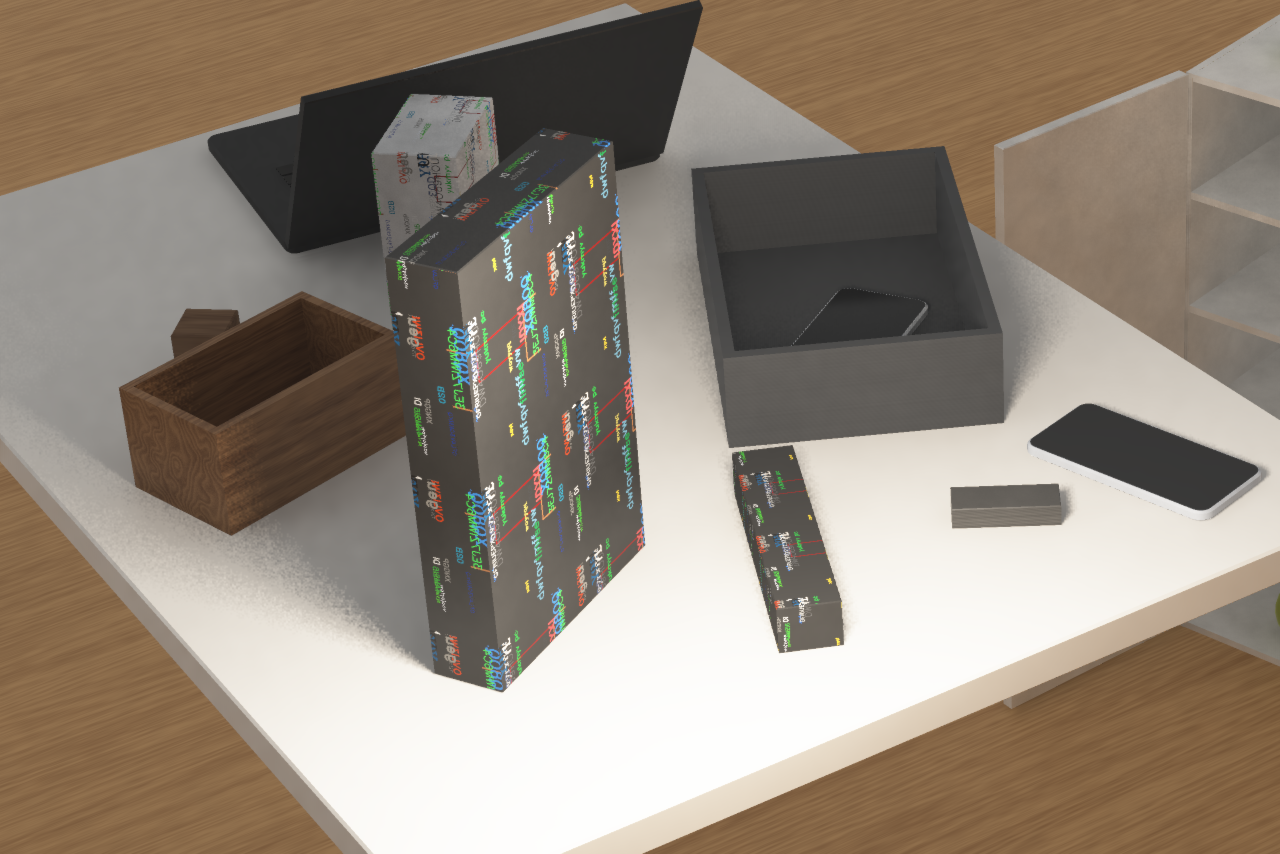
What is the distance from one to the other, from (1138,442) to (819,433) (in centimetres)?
22.8

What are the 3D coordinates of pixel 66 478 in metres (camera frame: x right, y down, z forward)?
(-0.418, 0.038, 2.517)

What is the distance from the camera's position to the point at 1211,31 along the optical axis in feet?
17.17

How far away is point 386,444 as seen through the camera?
252.4cm

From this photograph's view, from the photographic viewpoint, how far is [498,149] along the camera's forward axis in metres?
2.78

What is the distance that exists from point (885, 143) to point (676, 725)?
286.4 centimetres

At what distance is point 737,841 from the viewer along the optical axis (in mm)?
3625

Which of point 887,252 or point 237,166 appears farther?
point 237,166

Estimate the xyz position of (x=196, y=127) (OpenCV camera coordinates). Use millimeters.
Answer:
(-667, -450, 5188)

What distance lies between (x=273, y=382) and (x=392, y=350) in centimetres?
11.4

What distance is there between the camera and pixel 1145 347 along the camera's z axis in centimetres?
257.3

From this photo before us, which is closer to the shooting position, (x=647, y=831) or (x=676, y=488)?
(x=647, y=831)

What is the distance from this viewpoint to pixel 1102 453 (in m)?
2.44

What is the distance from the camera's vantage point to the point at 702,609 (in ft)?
7.60

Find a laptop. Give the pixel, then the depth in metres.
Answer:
(525, 89), 2.714 metres

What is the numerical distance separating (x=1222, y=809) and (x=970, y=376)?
1.28 metres

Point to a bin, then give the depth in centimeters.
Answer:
(273, 432), 243.3 centimeters

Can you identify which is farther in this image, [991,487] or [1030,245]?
[1030,245]

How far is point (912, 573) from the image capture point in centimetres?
233.6
